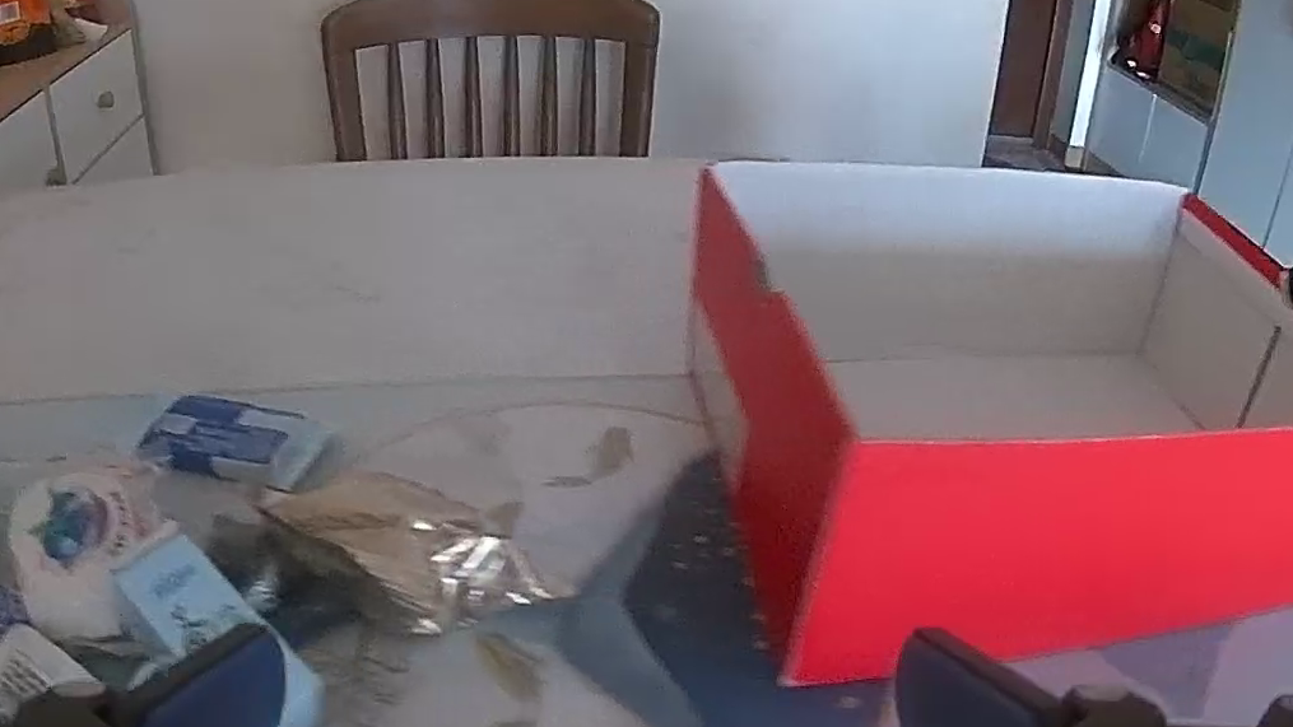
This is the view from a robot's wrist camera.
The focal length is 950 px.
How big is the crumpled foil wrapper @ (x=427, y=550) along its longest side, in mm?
100 mm
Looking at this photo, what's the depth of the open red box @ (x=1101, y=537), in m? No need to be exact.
0.28 m
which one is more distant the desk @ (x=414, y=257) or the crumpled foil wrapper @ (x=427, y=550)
the desk
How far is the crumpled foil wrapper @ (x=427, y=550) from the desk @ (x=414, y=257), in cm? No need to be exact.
31 cm
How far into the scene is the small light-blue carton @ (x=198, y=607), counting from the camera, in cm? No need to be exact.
28 cm
